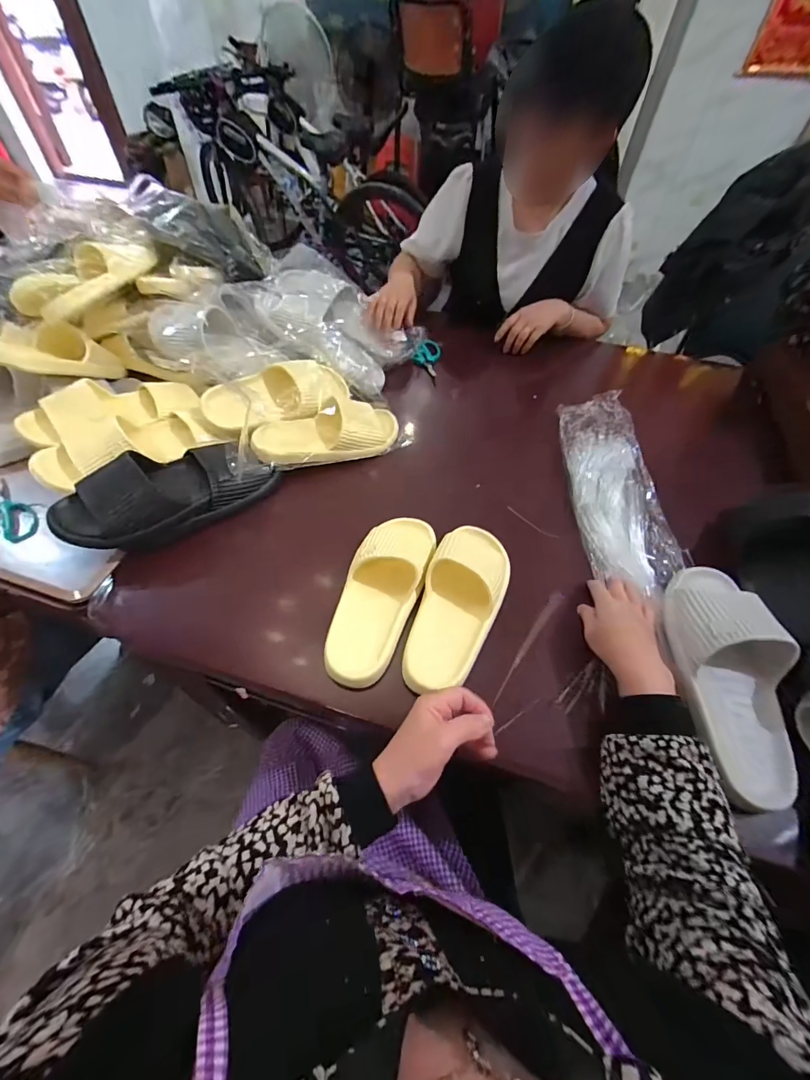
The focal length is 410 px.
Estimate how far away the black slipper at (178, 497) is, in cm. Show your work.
Edges: (49, 508), (273, 490)
Real size parallel to the image plane ≈ 32.6 cm
Size in pixels = √((273 − 49)² + (508 − 490)²) = 225 px
Depth = focal length × real size ÷ size in pixels = 410 × 32.6 ÷ 225 = 59.4 cm
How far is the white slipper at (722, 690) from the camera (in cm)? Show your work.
Edges: (699, 566), (786, 810)
Real size parallel to the image plane ≈ 29.0 cm
Size in pixels = √((786 − 699)² + (810 − 566)²) = 259 px
Depth = focal length × real size ÷ size in pixels = 410 × 29.0 ÷ 259 = 45.9 cm
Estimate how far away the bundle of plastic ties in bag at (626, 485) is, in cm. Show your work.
Edges: (586, 401), (656, 603)
Real size parallel to the image plane ≈ 34.8 cm
Size in pixels = √((656 − 586)² + (603 − 401)²) = 214 px
Depth = focal length × real size ÷ size in pixels = 410 × 34.8 ÷ 214 = 66.7 cm
